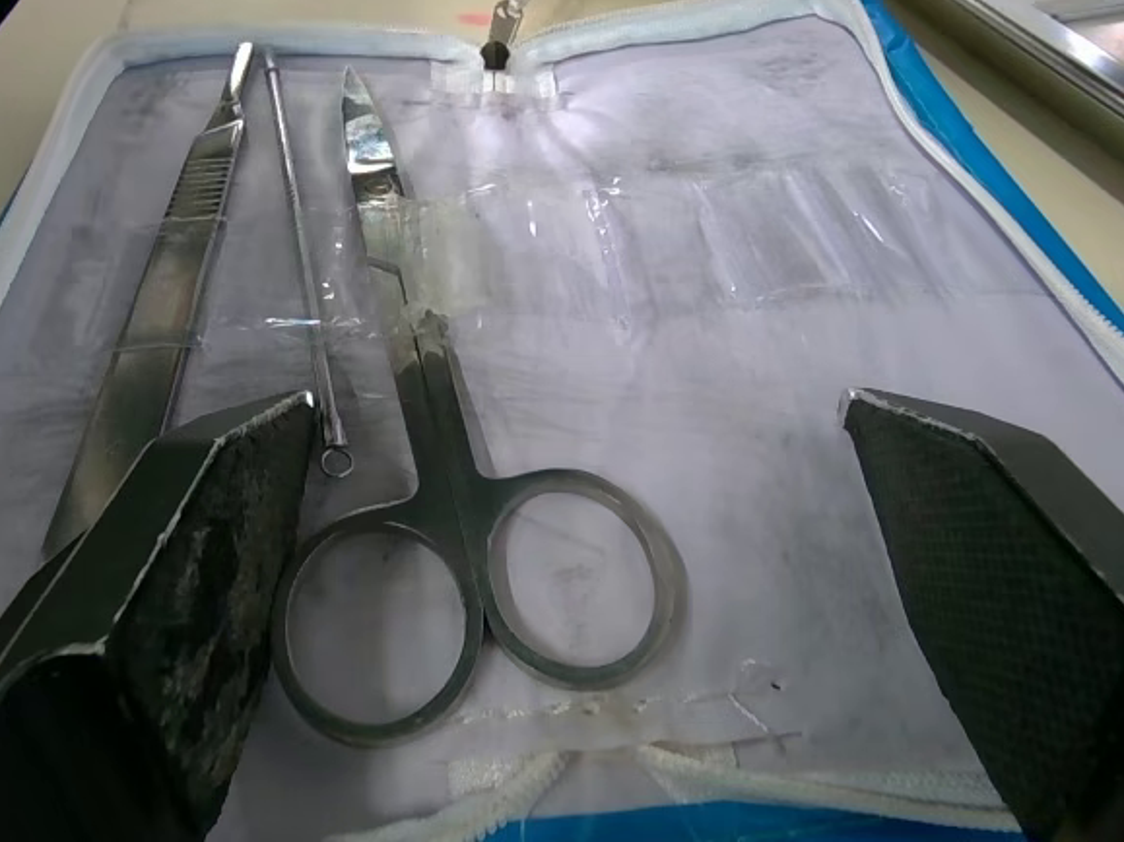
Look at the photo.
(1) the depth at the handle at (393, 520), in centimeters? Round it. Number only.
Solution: 10
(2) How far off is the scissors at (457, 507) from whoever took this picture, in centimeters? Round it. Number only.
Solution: 10
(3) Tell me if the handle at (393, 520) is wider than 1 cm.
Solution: Yes
